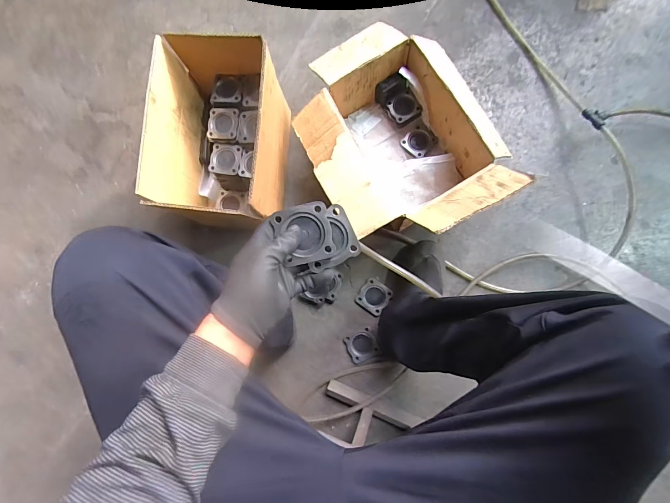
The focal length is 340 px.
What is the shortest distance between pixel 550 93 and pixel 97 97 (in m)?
1.204

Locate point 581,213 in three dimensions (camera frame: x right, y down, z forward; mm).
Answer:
(548, -83, 744)

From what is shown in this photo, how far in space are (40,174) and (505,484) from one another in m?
1.255

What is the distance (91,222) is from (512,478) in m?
1.063

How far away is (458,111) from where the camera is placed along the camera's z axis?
0.670 m

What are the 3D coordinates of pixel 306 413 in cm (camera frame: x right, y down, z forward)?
(-6.8, 38.6, 80.0)

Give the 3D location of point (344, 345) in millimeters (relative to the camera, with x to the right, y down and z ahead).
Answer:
(22, 221, 785)

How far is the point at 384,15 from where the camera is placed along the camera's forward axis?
0.868 metres

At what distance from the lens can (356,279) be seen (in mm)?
800

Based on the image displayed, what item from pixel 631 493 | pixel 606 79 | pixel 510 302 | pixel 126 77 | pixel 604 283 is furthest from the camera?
pixel 126 77

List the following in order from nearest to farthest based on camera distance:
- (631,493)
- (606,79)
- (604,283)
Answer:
1. (631,493)
2. (604,283)
3. (606,79)

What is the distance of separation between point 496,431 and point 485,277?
1.538 ft

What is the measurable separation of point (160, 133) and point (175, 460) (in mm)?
599

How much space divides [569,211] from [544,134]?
191mm

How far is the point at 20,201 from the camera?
93.3 centimetres

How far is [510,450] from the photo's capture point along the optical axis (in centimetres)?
31.9

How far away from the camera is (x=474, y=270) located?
2.468 ft

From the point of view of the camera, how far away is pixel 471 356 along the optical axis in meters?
0.473

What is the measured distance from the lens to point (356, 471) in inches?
14.33

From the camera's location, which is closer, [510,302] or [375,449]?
[375,449]

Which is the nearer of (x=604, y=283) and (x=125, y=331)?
(x=125, y=331)

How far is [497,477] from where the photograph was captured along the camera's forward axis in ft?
1.050

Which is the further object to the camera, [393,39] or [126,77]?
[126,77]
